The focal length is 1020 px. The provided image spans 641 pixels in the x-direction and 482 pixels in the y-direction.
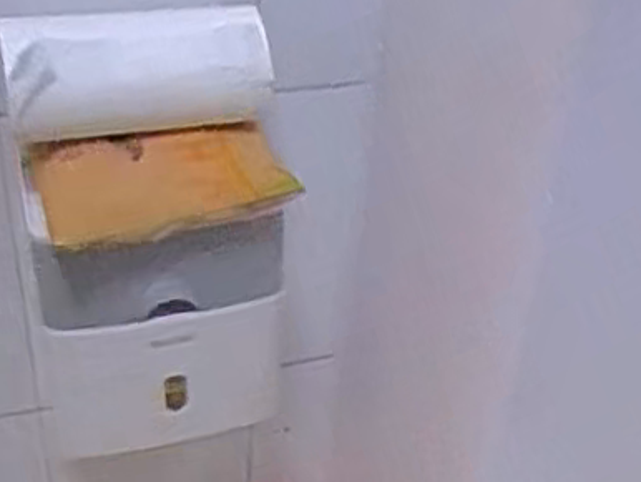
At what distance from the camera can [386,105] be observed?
2.889 feet

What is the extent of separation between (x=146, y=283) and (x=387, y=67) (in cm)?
27.1

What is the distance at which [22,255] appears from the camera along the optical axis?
2.407ft

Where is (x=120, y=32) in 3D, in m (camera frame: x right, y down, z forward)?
(-0.131, -0.137, 0.687)

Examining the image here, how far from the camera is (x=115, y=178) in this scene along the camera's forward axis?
0.69 metres

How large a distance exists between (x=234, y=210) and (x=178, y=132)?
66 mm

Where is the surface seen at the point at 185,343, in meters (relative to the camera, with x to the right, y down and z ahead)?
(-0.103, 0.078, 0.789)

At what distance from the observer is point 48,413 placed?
0.90m

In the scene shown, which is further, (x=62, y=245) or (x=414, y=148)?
(x=414, y=148)

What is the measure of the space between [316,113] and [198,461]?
0.41 metres

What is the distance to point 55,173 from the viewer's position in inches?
27.14

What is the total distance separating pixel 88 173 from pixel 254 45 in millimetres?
152

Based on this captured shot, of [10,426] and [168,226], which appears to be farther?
[10,426]

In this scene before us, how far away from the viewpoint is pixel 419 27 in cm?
79.2

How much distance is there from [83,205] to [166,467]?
1.551 ft

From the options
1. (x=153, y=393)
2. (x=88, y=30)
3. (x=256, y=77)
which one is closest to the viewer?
(x=88, y=30)

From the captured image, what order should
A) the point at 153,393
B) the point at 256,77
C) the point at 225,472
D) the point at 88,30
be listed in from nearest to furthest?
the point at 88,30, the point at 256,77, the point at 153,393, the point at 225,472

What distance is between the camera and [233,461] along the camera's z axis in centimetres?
107.2

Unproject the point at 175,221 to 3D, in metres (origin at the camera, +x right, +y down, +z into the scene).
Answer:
(-0.100, -0.013, 0.716)

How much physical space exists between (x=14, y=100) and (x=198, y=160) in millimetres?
125

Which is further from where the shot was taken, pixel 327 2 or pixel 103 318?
pixel 327 2

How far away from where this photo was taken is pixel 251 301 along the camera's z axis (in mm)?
763

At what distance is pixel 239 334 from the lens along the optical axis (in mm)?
800
